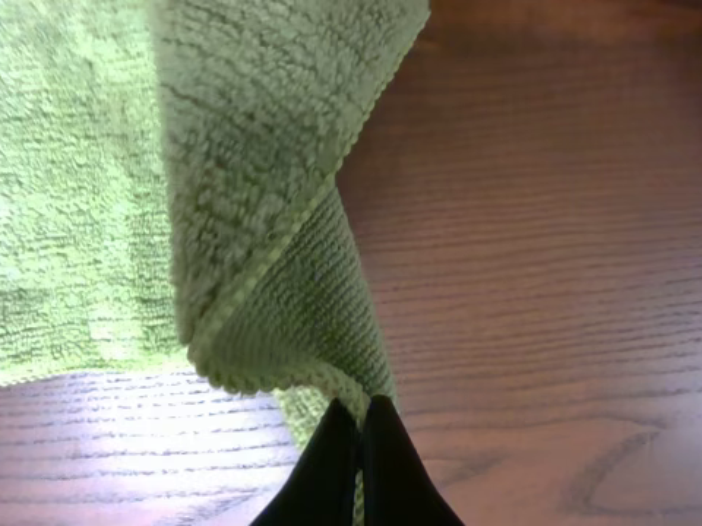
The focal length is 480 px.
closer one? the surface at (610, 490) / the surface at (373, 241)
Reply in plain English.
It's the surface at (373, 241).
Depth estimate for the surface at (492, 466), please. Report lengths in m. Round it. Reply in plain English.
That's 0.22m.
how far away is the surface at (521, 382) from the camera in this shot
Report lengths in m. Round it. Reply in plain English.
Close to 0.22m.
i need the depth for the surface at (537, 382)
Report lengths in m. Round it. Reply in plain English.
It's roughly 0.22m from the lens.
